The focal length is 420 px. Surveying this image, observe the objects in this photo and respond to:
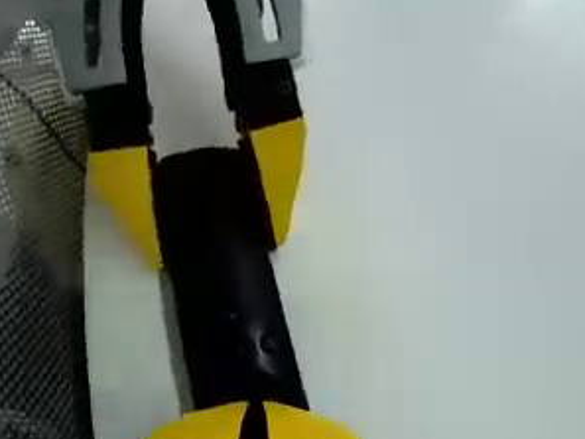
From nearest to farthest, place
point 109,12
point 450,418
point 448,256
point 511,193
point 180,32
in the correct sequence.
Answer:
point 109,12
point 450,418
point 448,256
point 511,193
point 180,32

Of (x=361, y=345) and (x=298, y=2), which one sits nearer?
(x=298, y=2)

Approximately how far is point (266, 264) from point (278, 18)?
0.092m

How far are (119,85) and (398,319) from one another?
0.140 meters

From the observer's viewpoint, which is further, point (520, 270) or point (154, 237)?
point (520, 270)

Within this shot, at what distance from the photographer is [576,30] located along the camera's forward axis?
32.1 centimetres

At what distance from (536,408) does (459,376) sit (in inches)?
1.79

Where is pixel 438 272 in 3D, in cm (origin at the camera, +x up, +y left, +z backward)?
(-2.4, -6.5, -17.6)

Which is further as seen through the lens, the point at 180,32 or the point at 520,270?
the point at 180,32

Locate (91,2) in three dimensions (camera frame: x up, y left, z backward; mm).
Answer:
(74, 67, -115)

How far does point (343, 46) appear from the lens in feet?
0.788

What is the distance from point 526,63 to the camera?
0.267m

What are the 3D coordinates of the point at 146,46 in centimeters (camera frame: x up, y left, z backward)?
(10.3, 8.4, -22.0)

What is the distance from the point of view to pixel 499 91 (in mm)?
243

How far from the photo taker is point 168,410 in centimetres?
13.5

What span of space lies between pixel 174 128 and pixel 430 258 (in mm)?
135

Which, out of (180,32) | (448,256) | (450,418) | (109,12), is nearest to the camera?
(109,12)

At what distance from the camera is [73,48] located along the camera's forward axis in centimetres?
11.9

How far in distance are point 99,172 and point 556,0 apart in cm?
47.8

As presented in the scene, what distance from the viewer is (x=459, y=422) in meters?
0.145

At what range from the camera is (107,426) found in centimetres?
12.8

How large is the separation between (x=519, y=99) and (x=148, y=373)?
0.879 ft

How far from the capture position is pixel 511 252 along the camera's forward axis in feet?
0.610
